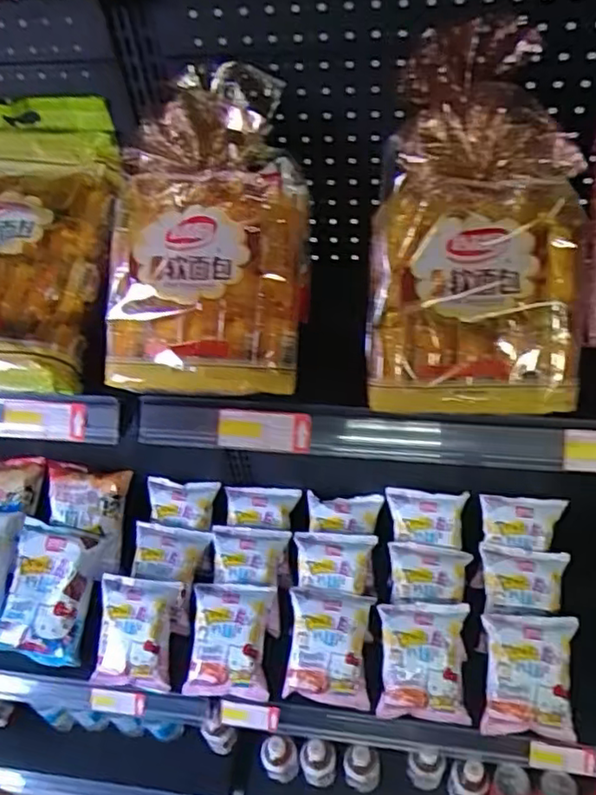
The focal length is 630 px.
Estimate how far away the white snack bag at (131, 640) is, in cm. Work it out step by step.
Opposite edges: (142, 579), (128, 687)
True size ≈ 17.6 cm
Apparent size = √((142 - 128)² + (687 - 579)²) = 109 px
Depth = focal length × true size / apparent size = 630 × 17.6 / 109 = 101.7 cm
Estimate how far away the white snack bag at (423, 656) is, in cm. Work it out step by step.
Opposite edges: (424, 603), (425, 720)
True size ≈ 17.8 cm
Apparent size = √((425 - 424)² + (720 - 603)²) = 117 px
Depth = focal length × true size / apparent size = 630 × 17.8 / 117 = 95.8 cm
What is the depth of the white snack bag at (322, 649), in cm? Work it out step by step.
Opposite edges: (327, 591), (327, 705)
True size ≈ 17.7 cm
Apparent size = 705 - 591 = 114 px
Depth = focal length × true size / apparent size = 630 × 17.7 / 114 = 97.8 cm
